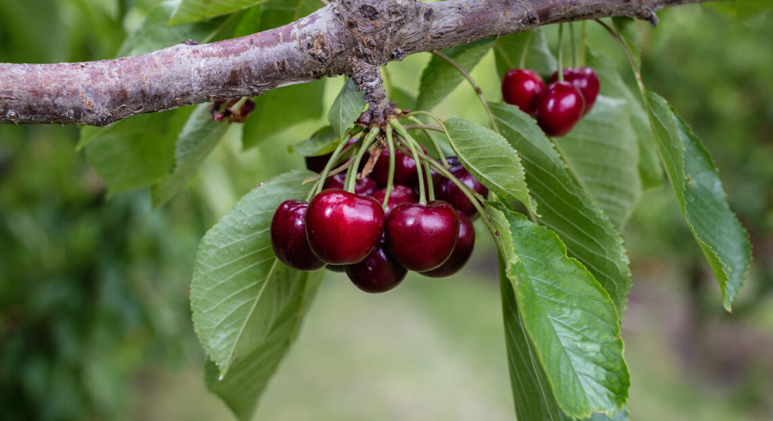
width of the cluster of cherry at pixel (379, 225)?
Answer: around 6.3cm
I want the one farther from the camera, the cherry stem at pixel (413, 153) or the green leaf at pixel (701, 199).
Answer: the green leaf
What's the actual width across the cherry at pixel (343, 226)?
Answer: around 2.3cm
